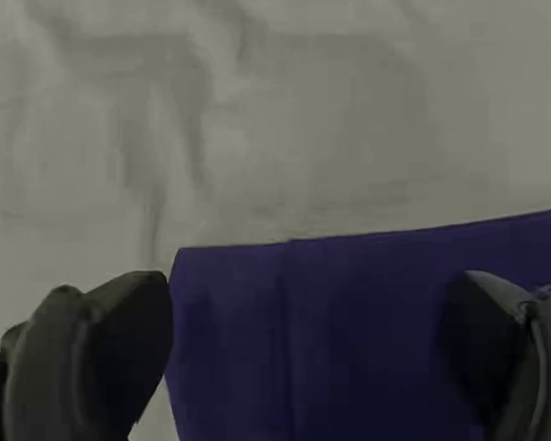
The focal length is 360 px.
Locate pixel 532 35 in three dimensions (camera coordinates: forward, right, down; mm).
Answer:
(203, 202, -133)

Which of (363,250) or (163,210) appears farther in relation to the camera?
(163,210)

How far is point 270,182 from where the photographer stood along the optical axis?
187 mm

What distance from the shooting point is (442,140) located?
0.618ft

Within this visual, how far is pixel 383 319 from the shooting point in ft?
0.42

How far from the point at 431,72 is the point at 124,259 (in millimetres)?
212

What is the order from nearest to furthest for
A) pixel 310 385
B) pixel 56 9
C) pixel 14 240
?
pixel 310 385 → pixel 14 240 → pixel 56 9

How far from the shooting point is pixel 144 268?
179 mm

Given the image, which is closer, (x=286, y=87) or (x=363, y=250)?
(x=363, y=250)

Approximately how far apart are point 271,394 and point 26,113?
22.5 centimetres

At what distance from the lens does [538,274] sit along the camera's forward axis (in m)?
0.13

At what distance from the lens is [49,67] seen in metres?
0.21

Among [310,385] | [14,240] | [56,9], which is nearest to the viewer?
[310,385]

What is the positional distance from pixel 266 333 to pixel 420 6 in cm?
23.6

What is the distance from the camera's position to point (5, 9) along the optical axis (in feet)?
0.75

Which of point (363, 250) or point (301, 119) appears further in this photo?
point (301, 119)

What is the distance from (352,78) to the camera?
199 mm

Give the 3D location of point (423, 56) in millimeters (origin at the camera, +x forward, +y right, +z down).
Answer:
(201, 97, -103)

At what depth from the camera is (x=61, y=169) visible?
19.2cm

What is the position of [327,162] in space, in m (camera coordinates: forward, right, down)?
(0.188, 0.028, -0.030)

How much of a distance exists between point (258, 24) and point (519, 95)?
0.612 ft

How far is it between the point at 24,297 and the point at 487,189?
0.890 feet

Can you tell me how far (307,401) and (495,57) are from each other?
23.9 centimetres
